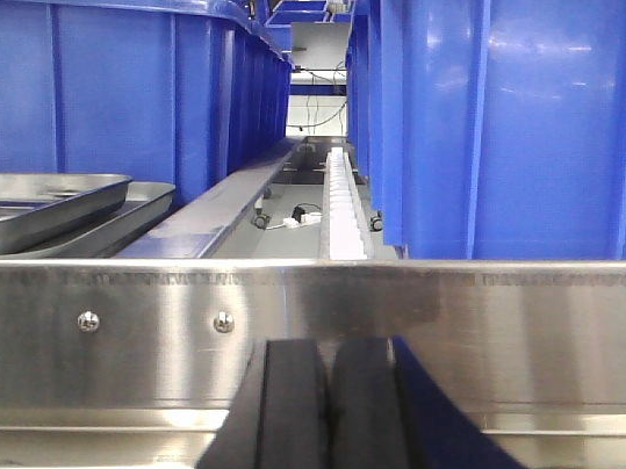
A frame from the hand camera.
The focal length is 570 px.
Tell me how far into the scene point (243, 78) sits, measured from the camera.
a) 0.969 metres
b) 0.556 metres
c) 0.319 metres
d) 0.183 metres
b
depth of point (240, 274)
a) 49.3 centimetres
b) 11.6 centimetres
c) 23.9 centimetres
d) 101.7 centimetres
c
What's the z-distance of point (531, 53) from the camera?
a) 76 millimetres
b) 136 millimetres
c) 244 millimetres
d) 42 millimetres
c
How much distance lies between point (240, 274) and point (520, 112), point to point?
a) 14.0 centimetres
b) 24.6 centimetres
a
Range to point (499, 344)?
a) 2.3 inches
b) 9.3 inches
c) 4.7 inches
b
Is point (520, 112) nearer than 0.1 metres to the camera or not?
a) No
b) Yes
a
